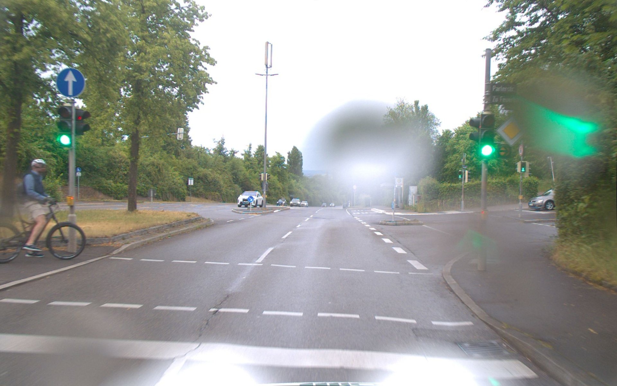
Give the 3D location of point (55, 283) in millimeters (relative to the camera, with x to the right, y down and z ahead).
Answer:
(-4250, 1460, 8532)

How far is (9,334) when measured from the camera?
5.74m

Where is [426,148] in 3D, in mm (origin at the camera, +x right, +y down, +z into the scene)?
(11980, -4164, 54887)

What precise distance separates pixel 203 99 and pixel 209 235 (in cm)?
550

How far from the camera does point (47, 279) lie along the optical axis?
28.8 feet

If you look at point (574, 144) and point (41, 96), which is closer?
point (574, 144)

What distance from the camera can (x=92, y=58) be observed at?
1266cm

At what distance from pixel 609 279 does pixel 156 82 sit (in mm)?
16995

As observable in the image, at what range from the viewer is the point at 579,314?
6713mm

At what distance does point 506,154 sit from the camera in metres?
46.9

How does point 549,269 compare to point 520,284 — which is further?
point 549,269

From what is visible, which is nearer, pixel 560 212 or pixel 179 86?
pixel 560 212

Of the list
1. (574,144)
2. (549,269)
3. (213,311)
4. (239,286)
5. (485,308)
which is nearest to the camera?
(213,311)

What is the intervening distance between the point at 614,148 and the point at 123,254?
10.3 meters

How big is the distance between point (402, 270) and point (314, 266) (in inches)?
74.4

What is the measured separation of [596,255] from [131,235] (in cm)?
1104

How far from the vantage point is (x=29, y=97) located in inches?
513

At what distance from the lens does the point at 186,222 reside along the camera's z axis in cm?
1922

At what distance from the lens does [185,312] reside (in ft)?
22.6

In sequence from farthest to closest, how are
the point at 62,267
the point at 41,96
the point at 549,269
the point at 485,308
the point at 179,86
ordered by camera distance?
the point at 179,86 > the point at 41,96 > the point at 549,269 > the point at 62,267 > the point at 485,308

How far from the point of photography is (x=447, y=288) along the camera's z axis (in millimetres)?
9217

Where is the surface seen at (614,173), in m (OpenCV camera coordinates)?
(5.37, -0.28, 9.27)

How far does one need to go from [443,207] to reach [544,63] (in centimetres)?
2965
